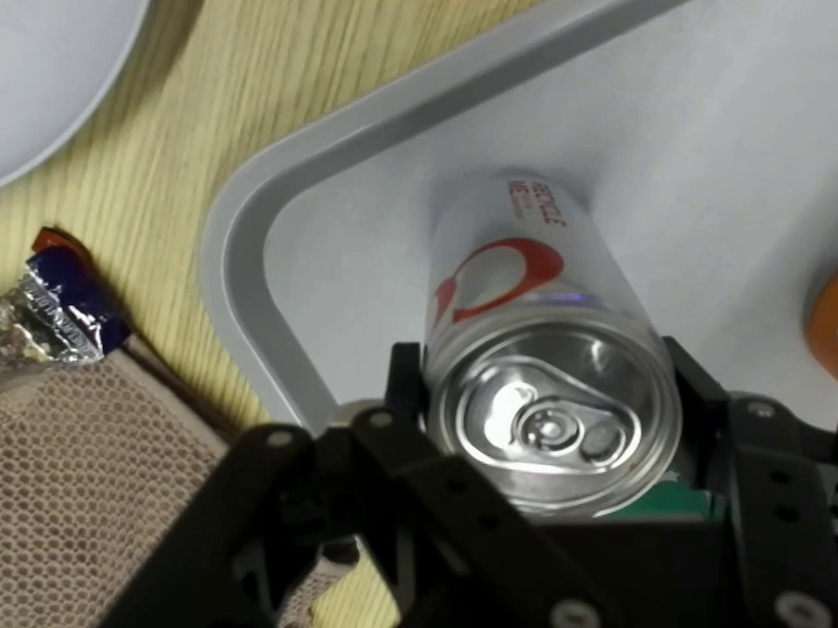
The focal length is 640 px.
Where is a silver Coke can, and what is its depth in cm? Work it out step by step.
Position in the image: (547, 369)
Opposite edges: (426, 354), (660, 340)
Apparent size = √((660 - 426)² + (354 - 340)²) = 234 px
Real size ≈ 5.2 cm
Depth = focal length · real size / apparent size = 640 · 5.2 / 234 = 14.2 cm
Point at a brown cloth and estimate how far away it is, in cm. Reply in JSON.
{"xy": [74, 459], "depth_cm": 27.4}
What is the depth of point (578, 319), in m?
0.135
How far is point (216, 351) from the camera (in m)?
0.265
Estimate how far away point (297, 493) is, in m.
0.109
